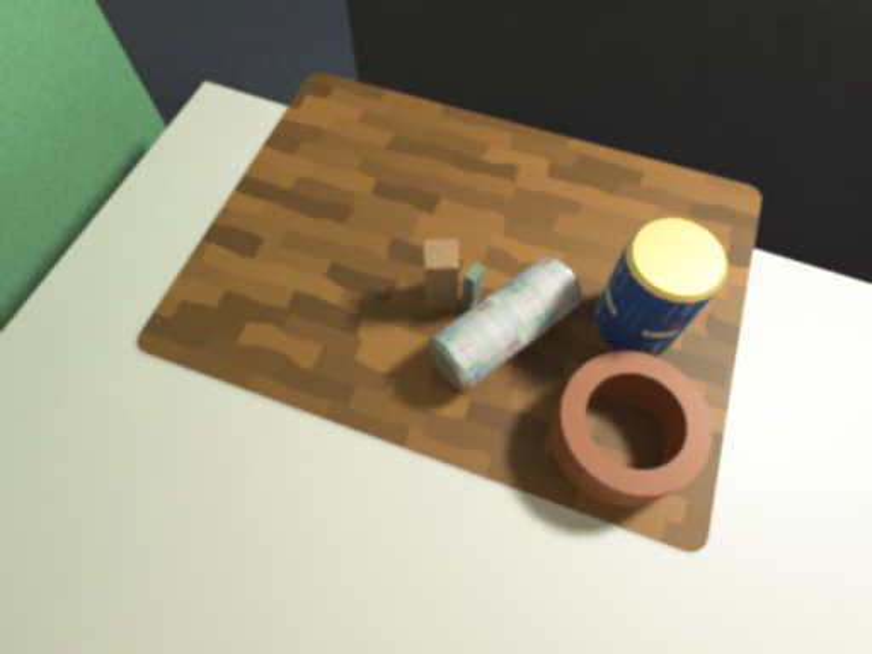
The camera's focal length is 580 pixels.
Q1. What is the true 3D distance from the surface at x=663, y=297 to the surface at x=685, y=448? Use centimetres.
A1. 11.3 centimeters.

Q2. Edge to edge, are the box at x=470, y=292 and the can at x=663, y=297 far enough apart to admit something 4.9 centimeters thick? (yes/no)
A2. Yes.

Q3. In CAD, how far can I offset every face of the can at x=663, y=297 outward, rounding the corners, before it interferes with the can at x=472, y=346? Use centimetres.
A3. 1.7 centimeters.

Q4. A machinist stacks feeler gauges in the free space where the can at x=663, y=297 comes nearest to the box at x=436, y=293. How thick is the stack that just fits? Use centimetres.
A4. 12.4 centimeters.

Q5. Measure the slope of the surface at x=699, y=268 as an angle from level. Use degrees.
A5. 0°.

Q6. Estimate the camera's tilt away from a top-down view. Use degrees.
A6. 26°.

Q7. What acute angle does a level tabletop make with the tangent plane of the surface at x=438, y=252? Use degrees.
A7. 0°.

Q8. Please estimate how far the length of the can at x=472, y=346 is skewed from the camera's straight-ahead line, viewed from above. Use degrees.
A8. 52°.

